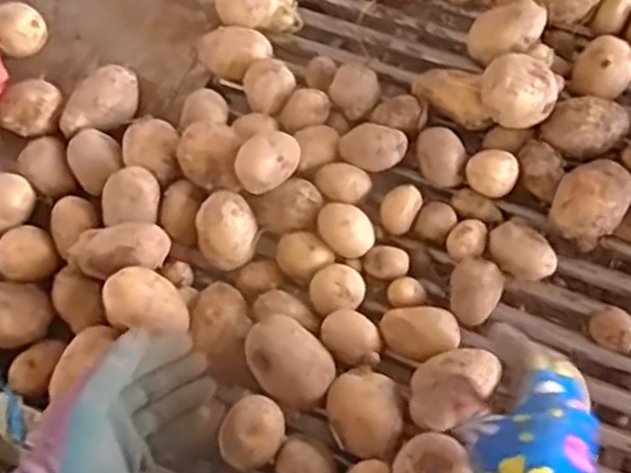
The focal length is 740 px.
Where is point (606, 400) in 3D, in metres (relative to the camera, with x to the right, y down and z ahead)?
(0.244, 0.138, 0.610)

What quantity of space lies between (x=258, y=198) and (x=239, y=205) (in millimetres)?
27

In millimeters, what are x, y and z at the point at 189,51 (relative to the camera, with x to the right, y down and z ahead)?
(-133, -197, 800)

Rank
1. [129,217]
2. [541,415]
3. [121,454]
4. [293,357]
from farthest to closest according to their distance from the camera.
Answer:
[129,217] > [293,357] > [121,454] > [541,415]

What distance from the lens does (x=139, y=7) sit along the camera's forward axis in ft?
2.876

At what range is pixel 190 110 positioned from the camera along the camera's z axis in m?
0.730

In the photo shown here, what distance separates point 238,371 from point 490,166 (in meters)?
0.283

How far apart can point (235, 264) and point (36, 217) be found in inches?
7.98

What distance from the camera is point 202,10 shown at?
81.6 centimetres

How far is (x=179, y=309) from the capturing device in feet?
2.107

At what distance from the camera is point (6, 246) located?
0.695 m

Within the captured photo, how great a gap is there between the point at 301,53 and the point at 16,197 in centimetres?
31.5

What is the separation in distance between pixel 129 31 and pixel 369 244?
382 millimetres

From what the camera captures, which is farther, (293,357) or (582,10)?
(582,10)

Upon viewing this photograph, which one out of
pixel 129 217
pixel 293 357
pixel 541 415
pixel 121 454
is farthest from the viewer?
pixel 129 217

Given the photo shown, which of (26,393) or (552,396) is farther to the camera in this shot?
(26,393)

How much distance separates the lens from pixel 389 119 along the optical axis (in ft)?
2.285

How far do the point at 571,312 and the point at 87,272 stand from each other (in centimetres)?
42.0

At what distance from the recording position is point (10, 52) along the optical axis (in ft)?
2.609

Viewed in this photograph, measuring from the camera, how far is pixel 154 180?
0.683 metres

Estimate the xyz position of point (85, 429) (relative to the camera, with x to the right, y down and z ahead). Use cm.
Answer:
(-14.9, 12.6, 50.5)

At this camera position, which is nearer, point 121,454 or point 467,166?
point 121,454

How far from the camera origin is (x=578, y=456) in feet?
1.465
